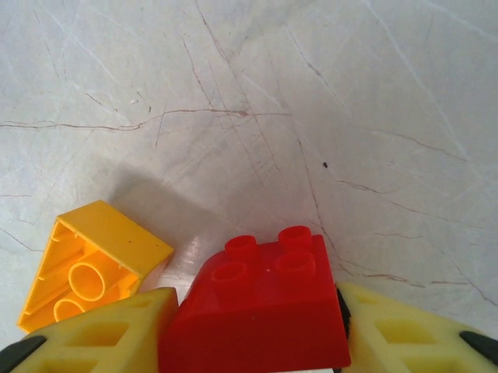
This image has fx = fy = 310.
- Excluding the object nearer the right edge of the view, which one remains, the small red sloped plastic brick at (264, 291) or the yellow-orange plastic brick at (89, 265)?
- the yellow-orange plastic brick
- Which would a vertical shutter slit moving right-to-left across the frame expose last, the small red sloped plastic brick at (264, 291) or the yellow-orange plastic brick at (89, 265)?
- the yellow-orange plastic brick
